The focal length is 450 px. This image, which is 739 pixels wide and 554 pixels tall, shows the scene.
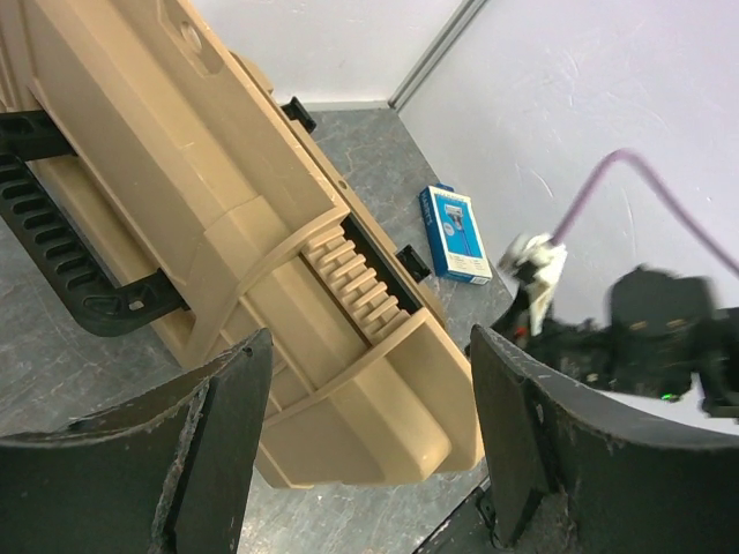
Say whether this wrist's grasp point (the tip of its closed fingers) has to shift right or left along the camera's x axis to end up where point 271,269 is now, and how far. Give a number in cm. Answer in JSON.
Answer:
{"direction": "left", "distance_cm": 4.1}

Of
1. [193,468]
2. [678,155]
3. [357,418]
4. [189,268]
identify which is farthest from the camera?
[678,155]

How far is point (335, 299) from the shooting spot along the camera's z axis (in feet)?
0.626

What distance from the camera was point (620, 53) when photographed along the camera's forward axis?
72.3 centimetres

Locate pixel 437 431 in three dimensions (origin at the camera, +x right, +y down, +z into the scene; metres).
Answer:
(0.026, 0.066, 0.193)

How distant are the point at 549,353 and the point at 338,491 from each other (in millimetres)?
334

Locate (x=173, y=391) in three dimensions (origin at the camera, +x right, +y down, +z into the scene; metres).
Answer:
(-0.041, 0.023, 0.092)

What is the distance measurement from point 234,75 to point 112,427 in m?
0.159

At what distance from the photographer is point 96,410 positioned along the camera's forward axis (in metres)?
0.464

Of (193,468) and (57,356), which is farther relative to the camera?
(57,356)

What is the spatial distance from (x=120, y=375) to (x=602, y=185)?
0.791 metres

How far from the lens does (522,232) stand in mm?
925

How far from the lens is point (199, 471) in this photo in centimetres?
8.7

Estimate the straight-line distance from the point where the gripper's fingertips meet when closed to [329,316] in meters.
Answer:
0.043

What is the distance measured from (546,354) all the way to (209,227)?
295mm

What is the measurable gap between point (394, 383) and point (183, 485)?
0.121 meters

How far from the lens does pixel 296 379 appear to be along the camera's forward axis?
0.650ft

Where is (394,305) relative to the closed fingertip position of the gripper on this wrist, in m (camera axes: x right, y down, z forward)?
(0.010, -0.008, 0.045)

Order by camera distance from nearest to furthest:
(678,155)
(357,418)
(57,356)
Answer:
(357,418)
(57,356)
(678,155)

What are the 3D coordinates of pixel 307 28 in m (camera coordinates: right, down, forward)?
(-0.109, -0.395, 0.710)

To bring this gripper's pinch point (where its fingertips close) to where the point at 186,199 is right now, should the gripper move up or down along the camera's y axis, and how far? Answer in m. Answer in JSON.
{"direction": "up", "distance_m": 0.054}

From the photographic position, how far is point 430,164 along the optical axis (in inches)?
39.55

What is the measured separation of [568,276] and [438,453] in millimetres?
777

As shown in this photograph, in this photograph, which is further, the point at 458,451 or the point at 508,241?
the point at 508,241

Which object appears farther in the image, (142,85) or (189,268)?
(189,268)

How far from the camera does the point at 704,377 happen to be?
1.085 ft

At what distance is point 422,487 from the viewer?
62.4 cm
